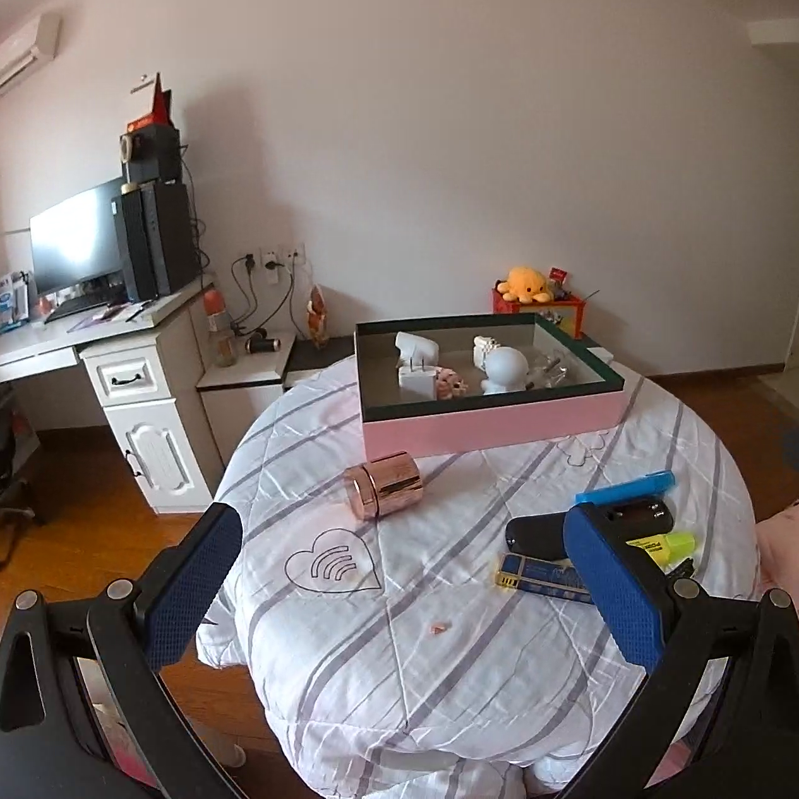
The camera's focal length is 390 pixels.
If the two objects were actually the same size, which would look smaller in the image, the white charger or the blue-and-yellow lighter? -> the white charger
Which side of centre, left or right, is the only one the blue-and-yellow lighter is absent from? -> left
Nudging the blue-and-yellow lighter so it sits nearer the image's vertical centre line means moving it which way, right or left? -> left
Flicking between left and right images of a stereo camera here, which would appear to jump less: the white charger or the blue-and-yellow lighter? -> the white charger
